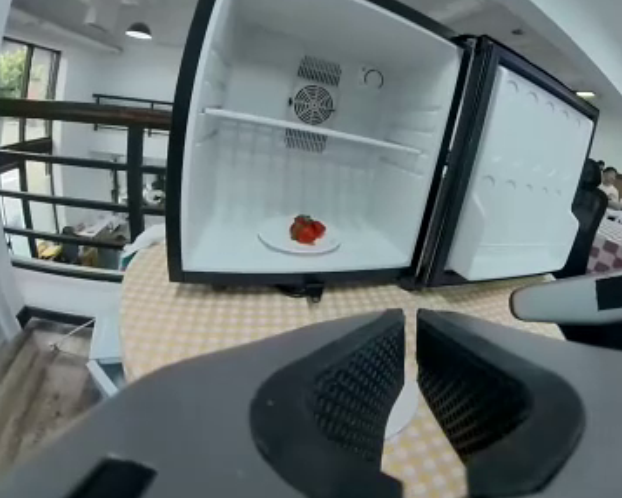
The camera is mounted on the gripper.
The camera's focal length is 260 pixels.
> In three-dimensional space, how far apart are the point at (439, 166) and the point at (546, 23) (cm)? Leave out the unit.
204.1
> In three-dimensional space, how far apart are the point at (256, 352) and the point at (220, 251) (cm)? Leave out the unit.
37.9
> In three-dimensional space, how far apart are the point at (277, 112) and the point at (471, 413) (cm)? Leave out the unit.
55.8
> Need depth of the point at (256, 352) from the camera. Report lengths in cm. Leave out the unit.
9.1
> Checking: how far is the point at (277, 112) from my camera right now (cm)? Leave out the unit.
50.6
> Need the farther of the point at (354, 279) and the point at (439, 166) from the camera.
point at (354, 279)
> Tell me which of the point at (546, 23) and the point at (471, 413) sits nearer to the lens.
point at (471, 413)
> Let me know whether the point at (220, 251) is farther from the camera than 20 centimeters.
Yes.
